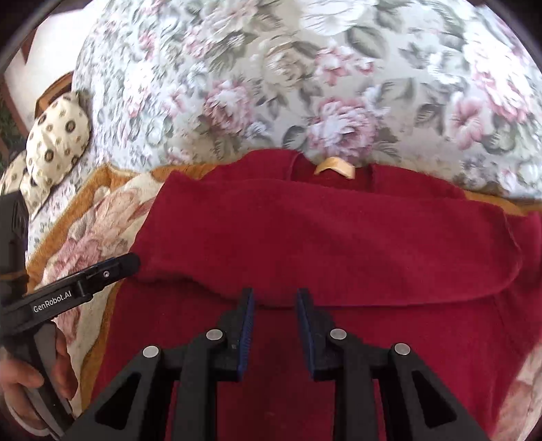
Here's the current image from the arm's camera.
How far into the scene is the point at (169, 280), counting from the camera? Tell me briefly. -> Somewhere near 16.1 cm.
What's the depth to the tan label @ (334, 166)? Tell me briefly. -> I'd estimate 22.1 cm.
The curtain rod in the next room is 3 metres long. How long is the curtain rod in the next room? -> 3 metres
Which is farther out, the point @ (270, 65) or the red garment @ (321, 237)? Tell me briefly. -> Probably the point @ (270, 65).
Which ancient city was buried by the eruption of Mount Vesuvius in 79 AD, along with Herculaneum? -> Pompeii
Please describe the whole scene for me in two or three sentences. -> A dark red fabric item is spread over furniture covered in a pale floral print with pink blossoms and grey leaves. Black gripper parts with small bolts extend up from the bottom, and a hand holds a black handle at the lower left. A cream pillow with dark spots sits off to the left.
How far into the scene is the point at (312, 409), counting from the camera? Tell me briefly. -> About 8.1 cm from the camera.
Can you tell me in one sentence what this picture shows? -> A dark red piece of clothing lies on flower-patterned upholstery, with black gripper fingers reaching in from the bottom of the view.
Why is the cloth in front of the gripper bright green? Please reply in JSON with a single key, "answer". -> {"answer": "The cloth isn't green; it is dark red."}
